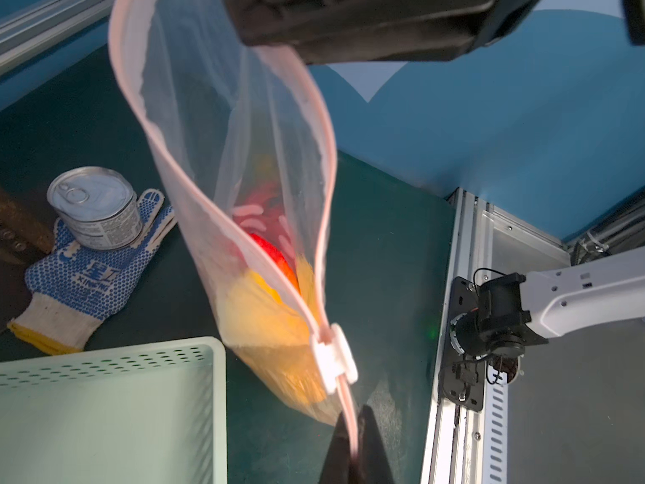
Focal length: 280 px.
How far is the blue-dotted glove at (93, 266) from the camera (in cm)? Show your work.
Real span ≈ 10.3 cm
Endpoints: (55, 243), (132, 291)
Span in the image = √((132 − 55)² + (291 − 243)²) = 91 px
Depth = focal length × real span / span in the image = 280 × 10.3 / 91 = 31.7 cm
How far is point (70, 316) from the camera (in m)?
0.31
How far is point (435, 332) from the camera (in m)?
0.46
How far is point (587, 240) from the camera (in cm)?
59.5
